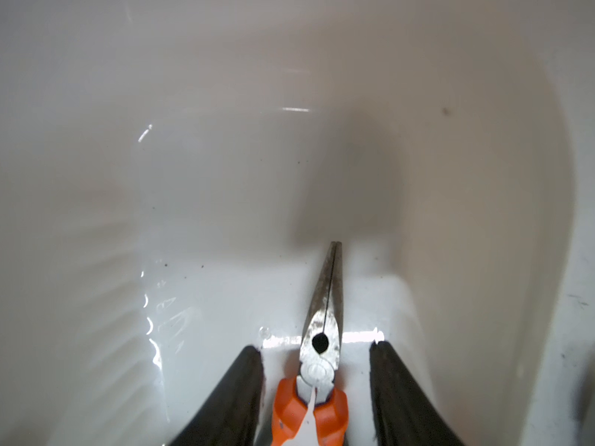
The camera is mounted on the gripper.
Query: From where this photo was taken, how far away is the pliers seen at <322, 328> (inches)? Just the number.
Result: 4.4
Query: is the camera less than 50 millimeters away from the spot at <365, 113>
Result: Nope
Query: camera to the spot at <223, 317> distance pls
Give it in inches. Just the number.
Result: 5.5
